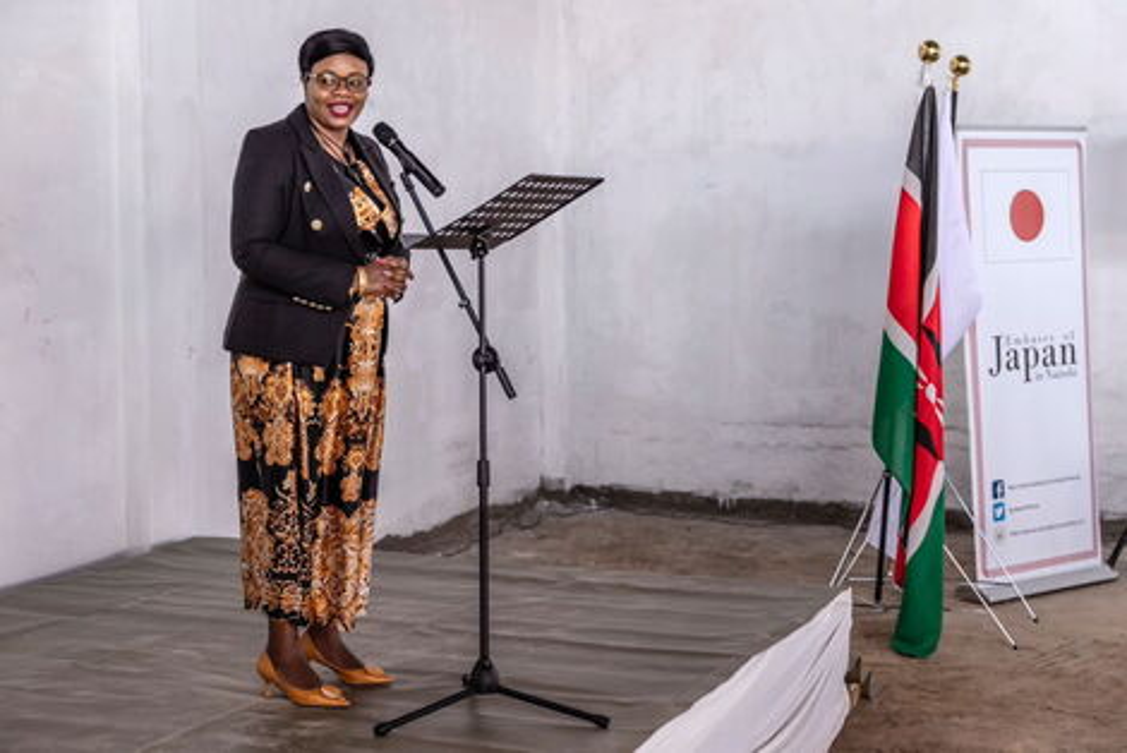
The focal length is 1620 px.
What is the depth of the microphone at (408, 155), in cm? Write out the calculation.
Opposite edges: (375, 124), (441, 195)
Physical span parallel to the image plane ≈ 19.3 cm
Span in pixels = √((441 − 375)² + (195 − 124)²) = 97 px
Depth = focal length × physical span ÷ span in pixels = 1620 × 19.3 ÷ 97 = 322.3 cm
